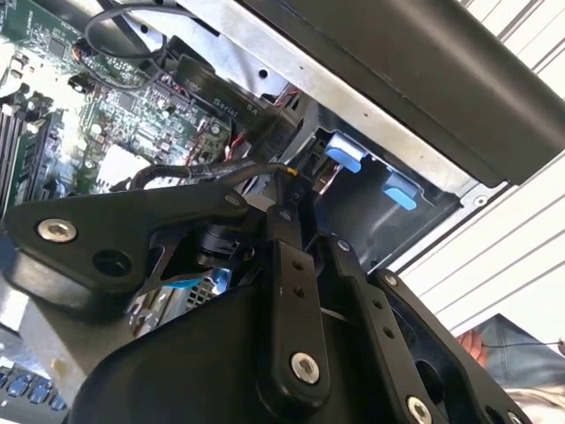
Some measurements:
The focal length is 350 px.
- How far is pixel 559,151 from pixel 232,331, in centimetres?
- The distance is about 13.3 centimetres.
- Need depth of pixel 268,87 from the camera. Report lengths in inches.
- I'd say 7.6 inches.
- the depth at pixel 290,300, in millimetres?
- Roughly 80 millimetres.
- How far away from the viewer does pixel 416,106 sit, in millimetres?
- Around 121 millimetres.
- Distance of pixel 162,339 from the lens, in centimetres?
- It's about 6.6 centimetres away.
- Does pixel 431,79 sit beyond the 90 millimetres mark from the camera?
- Yes.
